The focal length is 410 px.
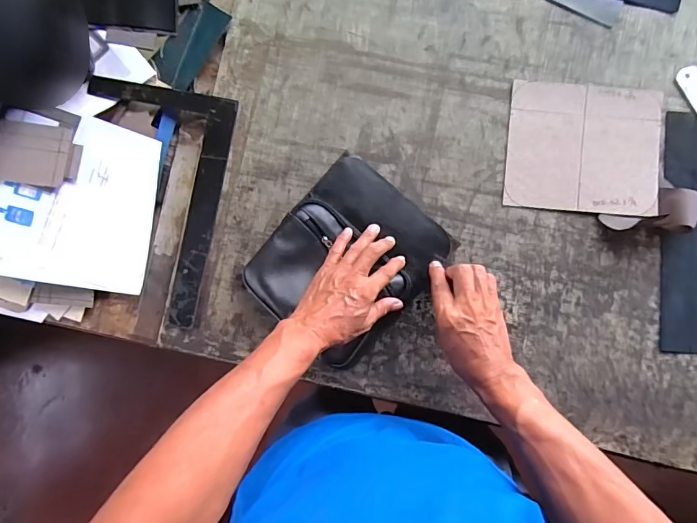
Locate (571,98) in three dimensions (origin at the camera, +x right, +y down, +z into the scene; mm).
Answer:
(292, -213, 535)

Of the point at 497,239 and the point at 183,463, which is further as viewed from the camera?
the point at 497,239

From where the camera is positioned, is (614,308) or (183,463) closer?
(183,463)

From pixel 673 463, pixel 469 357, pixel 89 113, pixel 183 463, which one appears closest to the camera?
pixel 183 463

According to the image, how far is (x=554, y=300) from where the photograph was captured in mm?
525

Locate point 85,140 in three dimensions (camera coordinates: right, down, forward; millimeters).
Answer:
(-358, -165, 570)

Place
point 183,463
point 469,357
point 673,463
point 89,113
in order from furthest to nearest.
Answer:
point 89,113, point 673,463, point 469,357, point 183,463

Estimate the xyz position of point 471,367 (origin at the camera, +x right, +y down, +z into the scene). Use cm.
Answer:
(12.8, 11.0, 42.8)

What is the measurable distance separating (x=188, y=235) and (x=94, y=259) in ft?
0.466

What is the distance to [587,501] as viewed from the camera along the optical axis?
13.26 inches

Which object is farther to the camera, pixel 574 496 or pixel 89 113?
pixel 89 113

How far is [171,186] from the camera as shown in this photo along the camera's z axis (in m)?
0.574

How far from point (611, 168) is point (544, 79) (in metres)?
0.145

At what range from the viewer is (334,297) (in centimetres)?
45.8

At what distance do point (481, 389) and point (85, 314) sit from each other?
534 millimetres

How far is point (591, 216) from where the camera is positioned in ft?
1.730

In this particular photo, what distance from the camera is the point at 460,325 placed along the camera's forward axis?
0.430m

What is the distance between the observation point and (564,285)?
0.525m

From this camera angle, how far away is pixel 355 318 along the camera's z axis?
457 millimetres

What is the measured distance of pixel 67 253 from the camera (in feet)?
1.870

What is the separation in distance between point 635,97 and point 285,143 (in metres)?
0.461

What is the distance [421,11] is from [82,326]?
2.094 feet

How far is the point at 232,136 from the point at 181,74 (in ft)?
0.402
